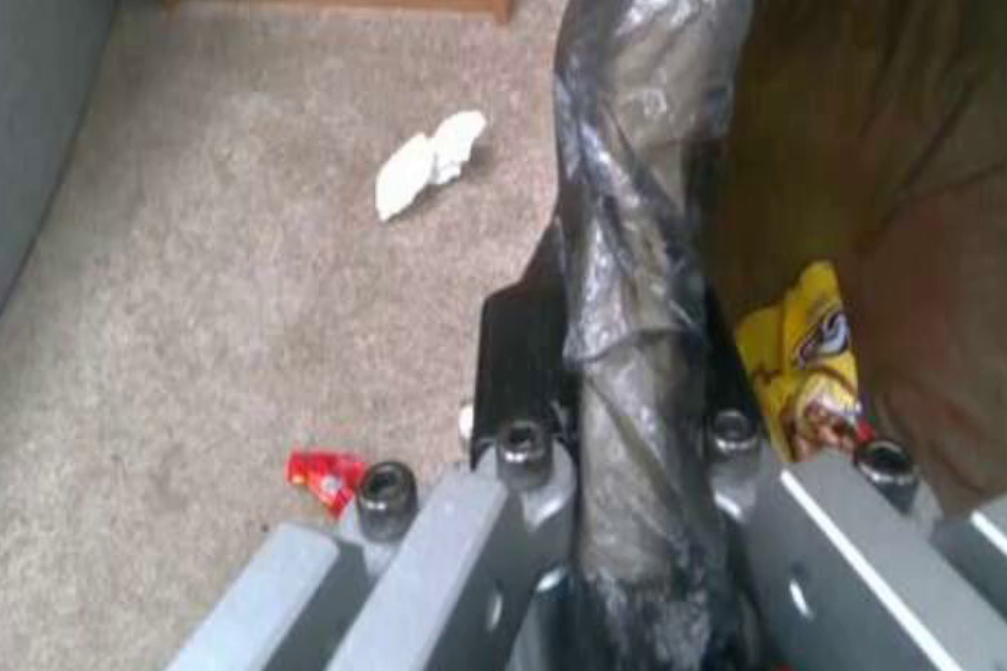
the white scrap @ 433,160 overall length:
11 cm.
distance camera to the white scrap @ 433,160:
66 cm.
